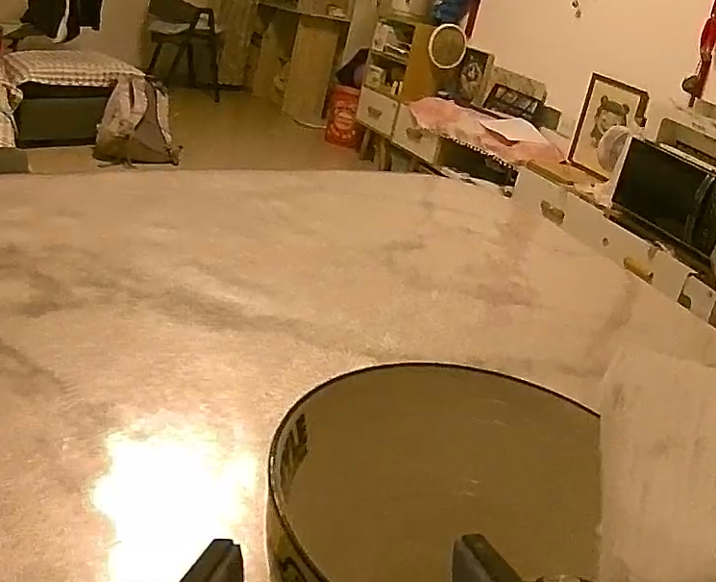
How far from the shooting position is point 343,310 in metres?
0.419

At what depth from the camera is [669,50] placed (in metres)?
2.726

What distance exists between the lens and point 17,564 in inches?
8.01

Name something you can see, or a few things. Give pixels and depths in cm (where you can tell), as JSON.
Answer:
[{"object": "tissue", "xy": [686, 462]}, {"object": "bowl", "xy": [422, 481], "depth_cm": 20.6}]

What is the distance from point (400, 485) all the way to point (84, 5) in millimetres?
3941

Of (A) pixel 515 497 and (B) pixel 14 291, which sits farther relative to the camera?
(B) pixel 14 291

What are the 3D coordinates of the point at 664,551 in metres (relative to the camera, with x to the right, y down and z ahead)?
(0.077, 0.062, 0.158)

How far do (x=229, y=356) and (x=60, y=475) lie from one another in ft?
0.390

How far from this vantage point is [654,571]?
0.154 m

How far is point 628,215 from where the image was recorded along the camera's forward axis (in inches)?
97.36

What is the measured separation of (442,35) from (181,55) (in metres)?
1.836

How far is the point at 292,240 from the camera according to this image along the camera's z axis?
500 mm

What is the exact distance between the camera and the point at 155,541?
0.229 metres

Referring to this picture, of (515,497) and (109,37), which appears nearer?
(515,497)

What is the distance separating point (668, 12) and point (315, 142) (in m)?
2.105

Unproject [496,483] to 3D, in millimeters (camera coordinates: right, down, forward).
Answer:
(42, 58, 210)

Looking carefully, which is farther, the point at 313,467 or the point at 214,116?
the point at 214,116

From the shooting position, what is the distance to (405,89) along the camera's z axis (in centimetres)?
361.4
